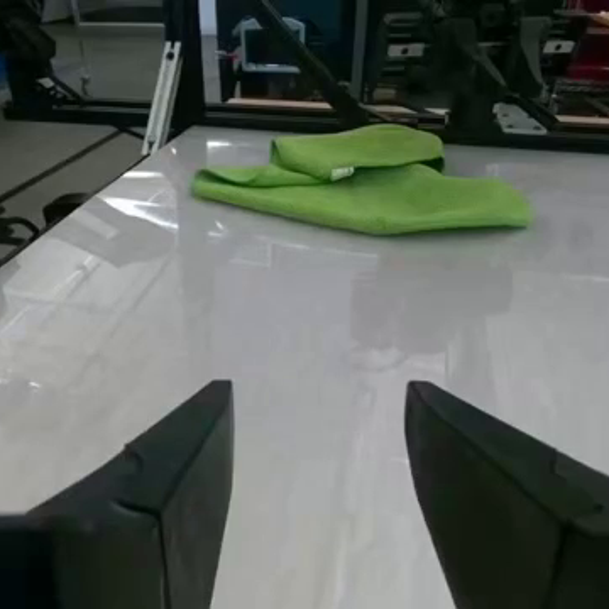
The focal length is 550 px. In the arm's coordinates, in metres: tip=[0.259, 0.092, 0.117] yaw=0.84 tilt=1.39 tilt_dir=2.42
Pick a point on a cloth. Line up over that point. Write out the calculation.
Cloth: at (357, 180)
Spot straight below the gripper: below the image
Gap right in the image ≈ 0.063 m
Gap up in the image ≈ 0.416 m
Image right, in the arm's axes = (cos(yaw), sin(yaw)) = (cos(0.84), sin(0.84)) = (0.667, 0.745)
Image up, in the arm's axes = (-sin(yaw), cos(yaw)) = (-0.745, 0.667)
Move = gap right * image right + gap up * image up = 0.063 * (0.667, 0.745) + 0.416 * (-0.745, 0.667) = (-0.268, 0.324) m
Goal = tip + move = (0.259, 0.092) + (-0.268, 0.324) = (-0.009, 0.416) m
Distance to move = sqrt((-0.268)^2 + 0.324^2) = 0.420 m
Lined up to begin with (within 0.02 m)? 0.420 >= 0.02, so no
